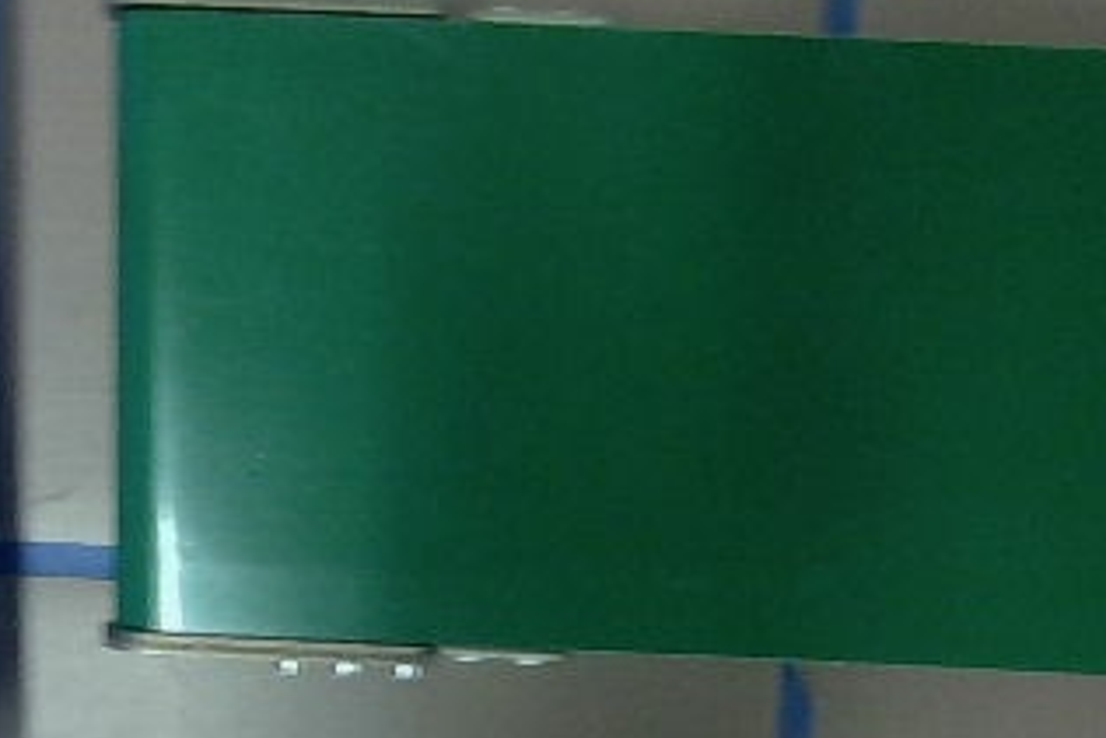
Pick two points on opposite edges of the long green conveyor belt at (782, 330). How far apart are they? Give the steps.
Physical size ~ 14.8 cm
Opposite edges: (770, 655), (794, 40)
Size in the image = sqrt((794 - 770)**2 + (655 - 40)**2) = 615 px
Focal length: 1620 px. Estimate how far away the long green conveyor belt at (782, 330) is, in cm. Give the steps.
Distance = focal length * physical size / size in the image = 1620 * 14.8 / 615 = 39.0 cm
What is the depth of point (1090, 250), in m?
0.392
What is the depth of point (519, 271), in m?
0.393
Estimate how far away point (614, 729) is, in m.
0.471
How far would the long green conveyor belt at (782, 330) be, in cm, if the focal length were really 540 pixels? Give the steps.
Distance = focal length * physical size / size in the image = 540 * 14.8 / 615 = 13.0 cm
